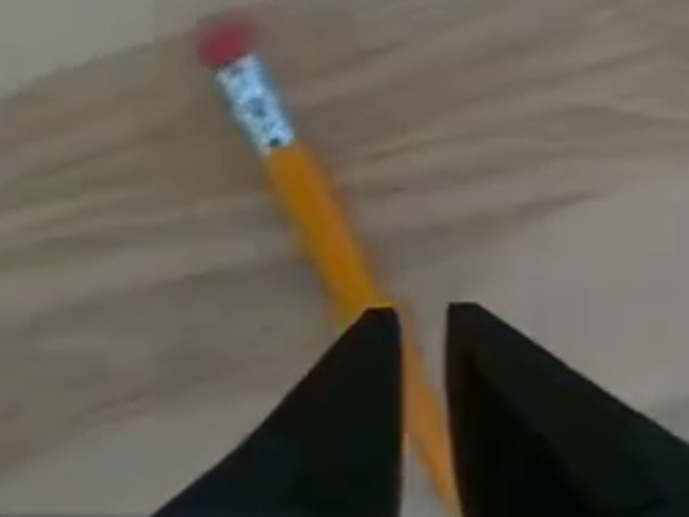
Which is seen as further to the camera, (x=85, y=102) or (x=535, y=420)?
(x=85, y=102)

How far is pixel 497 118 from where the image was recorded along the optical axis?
0.484 ft

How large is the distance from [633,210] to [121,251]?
0.294ft

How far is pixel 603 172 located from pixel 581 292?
0.89 inches

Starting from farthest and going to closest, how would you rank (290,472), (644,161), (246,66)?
(644,161) → (246,66) → (290,472)

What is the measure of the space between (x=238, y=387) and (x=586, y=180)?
0.233ft

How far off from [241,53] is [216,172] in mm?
20

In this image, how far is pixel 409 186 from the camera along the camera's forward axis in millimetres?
149

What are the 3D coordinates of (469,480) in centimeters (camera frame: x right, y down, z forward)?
(1.3, 2.2, 9.2)

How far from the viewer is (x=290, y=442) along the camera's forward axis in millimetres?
70

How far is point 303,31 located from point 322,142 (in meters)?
0.018

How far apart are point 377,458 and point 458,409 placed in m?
0.028

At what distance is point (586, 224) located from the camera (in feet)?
0.517

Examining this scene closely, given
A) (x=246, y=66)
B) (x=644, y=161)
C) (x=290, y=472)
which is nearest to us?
(x=290, y=472)

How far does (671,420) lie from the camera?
176mm

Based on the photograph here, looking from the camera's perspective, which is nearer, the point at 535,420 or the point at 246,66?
the point at 535,420

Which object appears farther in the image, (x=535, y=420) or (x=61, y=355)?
(x=61, y=355)

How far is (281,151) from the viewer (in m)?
0.137

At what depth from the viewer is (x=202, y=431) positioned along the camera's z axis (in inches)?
6.25

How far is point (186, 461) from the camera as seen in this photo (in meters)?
0.160

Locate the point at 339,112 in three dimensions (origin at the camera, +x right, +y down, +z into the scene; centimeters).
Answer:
(-0.1, -2.4, 14.2)

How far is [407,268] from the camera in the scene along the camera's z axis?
155 mm

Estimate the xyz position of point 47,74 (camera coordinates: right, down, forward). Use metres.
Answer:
(-0.045, -0.028, 0.133)
